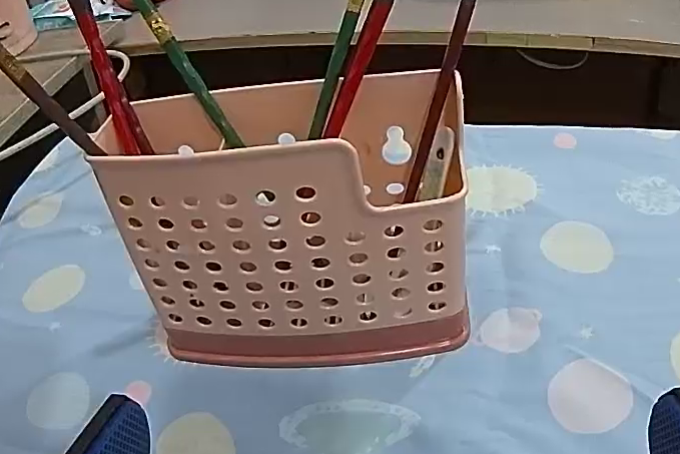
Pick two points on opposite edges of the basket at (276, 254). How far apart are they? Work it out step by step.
Physical span: about 15.8 cm
Opposite edges: (271, 86), (296, 366)
Apparent span = sqrt((296 - 271)^2 + (366 - 86)^2) = 281 px
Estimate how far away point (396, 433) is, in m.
0.309
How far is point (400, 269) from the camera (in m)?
0.314
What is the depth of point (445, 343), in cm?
35.1
